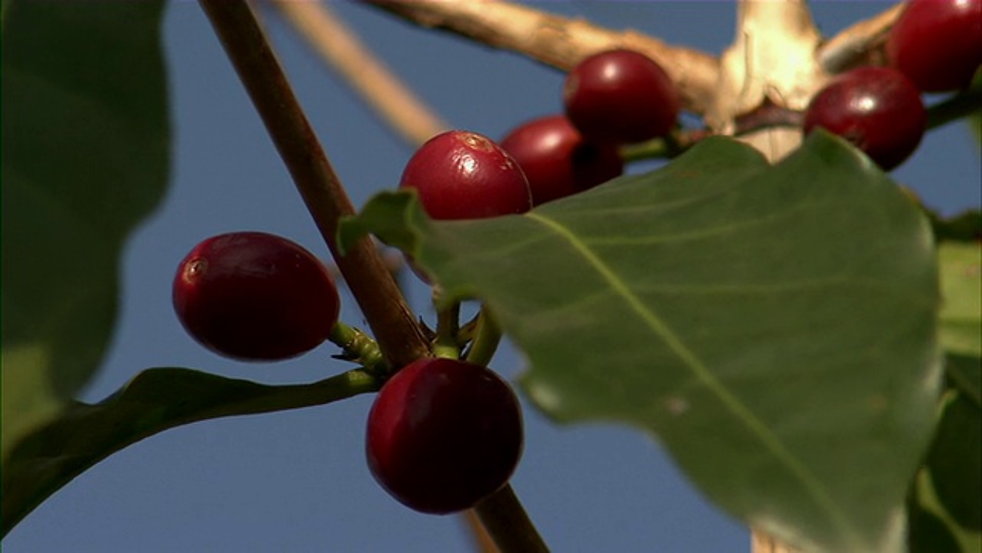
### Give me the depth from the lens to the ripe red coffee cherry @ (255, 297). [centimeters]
20.6

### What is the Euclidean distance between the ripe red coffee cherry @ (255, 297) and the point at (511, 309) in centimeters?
4.7

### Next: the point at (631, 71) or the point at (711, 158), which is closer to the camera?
point at (711, 158)

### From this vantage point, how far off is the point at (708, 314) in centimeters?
16.5

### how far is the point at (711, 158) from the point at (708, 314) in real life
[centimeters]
3.7

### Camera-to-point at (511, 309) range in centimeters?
16.4

